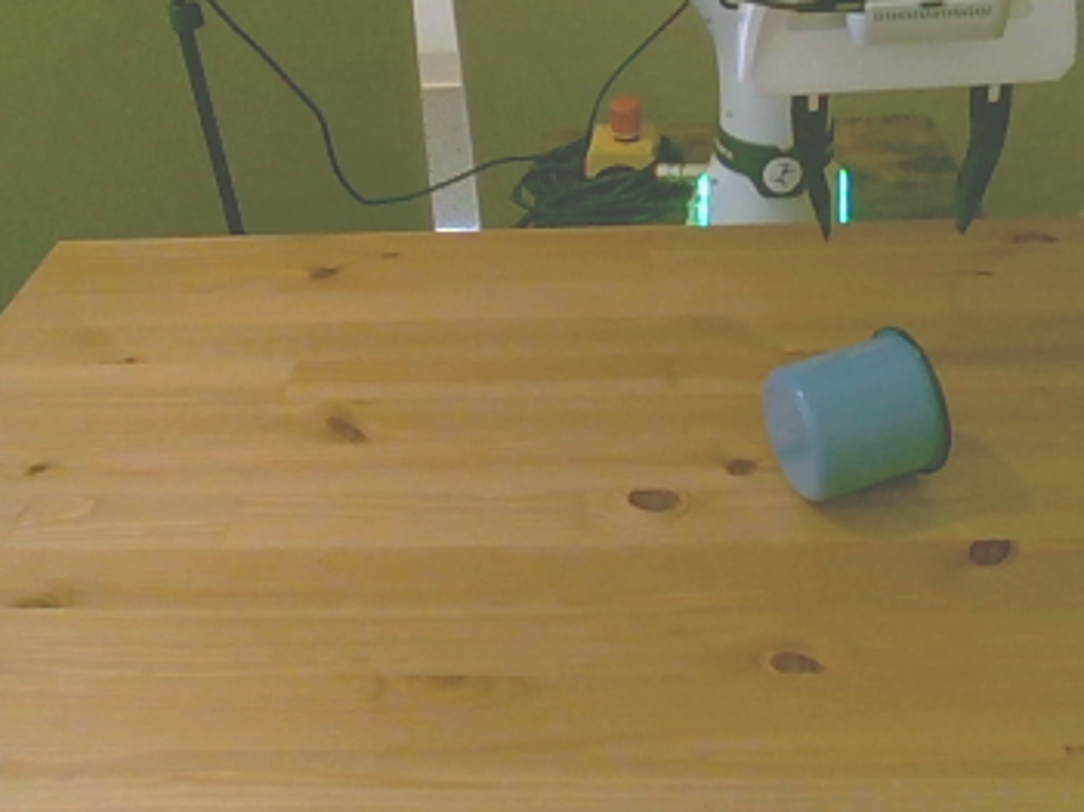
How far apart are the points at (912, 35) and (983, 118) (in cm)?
7.3
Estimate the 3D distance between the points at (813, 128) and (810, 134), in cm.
0.4
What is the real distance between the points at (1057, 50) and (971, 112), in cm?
5.9
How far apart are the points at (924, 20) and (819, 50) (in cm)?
6.2
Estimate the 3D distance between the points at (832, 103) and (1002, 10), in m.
0.108
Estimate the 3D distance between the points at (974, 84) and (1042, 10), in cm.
5.6
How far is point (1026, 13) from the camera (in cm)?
70.1
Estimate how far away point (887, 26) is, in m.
0.704
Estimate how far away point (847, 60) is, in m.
0.714
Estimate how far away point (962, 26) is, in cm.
70.3
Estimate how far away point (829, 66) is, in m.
0.716
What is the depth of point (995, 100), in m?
0.730
